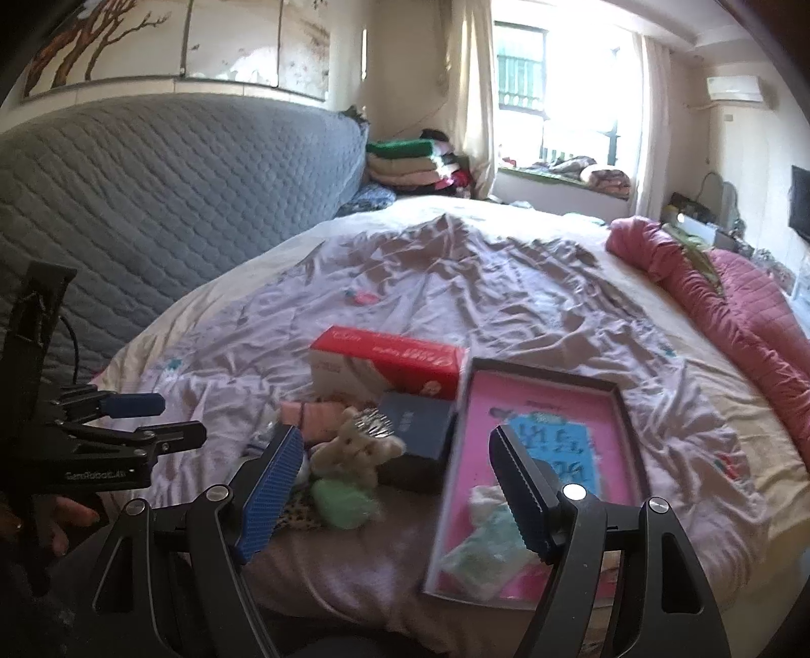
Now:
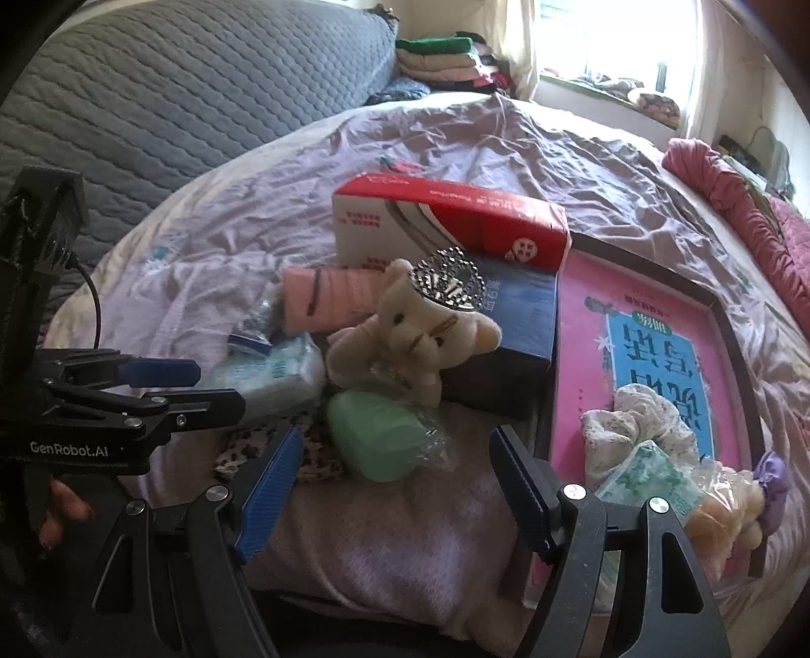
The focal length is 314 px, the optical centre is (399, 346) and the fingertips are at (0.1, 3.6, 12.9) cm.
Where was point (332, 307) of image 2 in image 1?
[312, 428]
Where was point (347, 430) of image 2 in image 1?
[323, 500]
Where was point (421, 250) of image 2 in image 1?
[367, 390]
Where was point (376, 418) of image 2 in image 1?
[340, 492]
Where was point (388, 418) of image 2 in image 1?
[346, 492]
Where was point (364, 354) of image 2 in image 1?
[332, 458]
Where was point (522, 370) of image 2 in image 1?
[427, 464]
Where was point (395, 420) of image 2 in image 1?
[350, 493]
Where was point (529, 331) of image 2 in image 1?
[427, 442]
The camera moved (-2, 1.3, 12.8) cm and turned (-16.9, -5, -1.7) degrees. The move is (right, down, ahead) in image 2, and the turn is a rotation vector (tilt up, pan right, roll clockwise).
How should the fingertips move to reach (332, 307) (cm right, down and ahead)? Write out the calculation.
Match in image 1: (312, 428)
Lens distortion: too large to triangulate
Estimated depth ≈ 19.9 cm
Right of the camera = (x - centre x) · depth / focal length = (332 - 399) · 19.9 / 314 = -4.2 cm
Down from the camera = (y - centre y) · depth / focal length = (307 - 346) · 19.9 / 314 = -2.5 cm
From the fingertips = (right, down, depth) - fingertips = (-4.2, -2.5, 19.9) - (0.1, 3.6, 12.9) = (-4.3, -6.1, 7.0) cm
Would closing now pinch that exact spot? no
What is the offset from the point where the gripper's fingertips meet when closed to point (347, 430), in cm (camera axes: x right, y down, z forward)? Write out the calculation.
Match in image 1: (323, 500)
Lens distortion: too large to triangulate
Estimated depth ≈ 14.7 cm
Right of the camera ≈ -2.5 cm
Down from the camera ≈ 4.1 cm
From the fingertips = (right, down, depth) - fingertips = (-2.5, 4.1, 14.7) - (0.1, 3.6, 12.9) = (-2.6, 0.5, 1.8) cm
Would closing now pinch that exact spot? no
